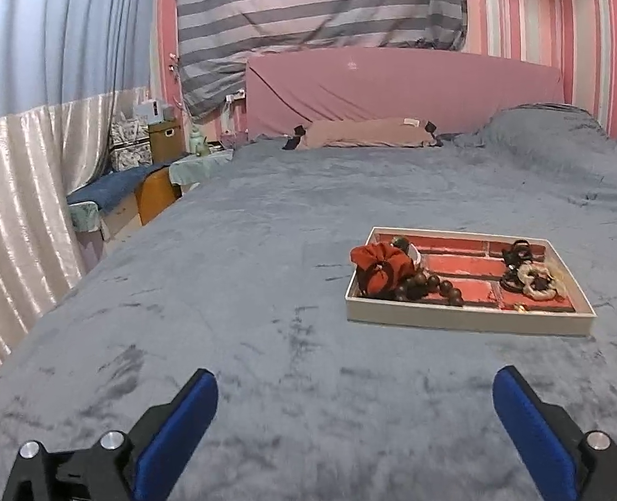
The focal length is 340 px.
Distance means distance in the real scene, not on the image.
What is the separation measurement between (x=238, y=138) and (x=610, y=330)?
80.63 inches

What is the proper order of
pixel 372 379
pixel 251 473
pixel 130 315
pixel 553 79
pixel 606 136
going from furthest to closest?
pixel 553 79 → pixel 606 136 → pixel 130 315 → pixel 372 379 → pixel 251 473

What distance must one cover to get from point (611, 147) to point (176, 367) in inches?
69.60

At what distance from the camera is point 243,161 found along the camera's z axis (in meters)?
1.449

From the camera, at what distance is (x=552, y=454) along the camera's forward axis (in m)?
0.058

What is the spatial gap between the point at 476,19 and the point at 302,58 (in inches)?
44.18

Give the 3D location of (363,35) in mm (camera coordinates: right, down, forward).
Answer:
(282, -1282, 1716)

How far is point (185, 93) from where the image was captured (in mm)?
1982

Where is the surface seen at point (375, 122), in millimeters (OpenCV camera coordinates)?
(359, -721, 1785)

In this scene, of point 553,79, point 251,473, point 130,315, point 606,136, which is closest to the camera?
point 251,473

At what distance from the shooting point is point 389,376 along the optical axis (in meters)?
0.332

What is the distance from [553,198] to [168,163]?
2.005m

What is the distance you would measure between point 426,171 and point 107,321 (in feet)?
3.324

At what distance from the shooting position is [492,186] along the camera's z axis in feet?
3.022

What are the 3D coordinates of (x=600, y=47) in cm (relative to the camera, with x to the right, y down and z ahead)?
(154.7, -118.9, 110.1)

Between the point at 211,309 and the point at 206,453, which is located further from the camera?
the point at 211,309

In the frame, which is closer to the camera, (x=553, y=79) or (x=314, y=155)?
(x=314, y=155)

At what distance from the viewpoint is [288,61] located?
1.815 meters

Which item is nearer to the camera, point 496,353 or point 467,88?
point 496,353

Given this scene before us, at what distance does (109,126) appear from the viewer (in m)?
1.738

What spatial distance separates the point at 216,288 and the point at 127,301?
0.526 feet

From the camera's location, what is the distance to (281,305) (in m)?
0.470

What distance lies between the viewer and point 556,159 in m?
0.963
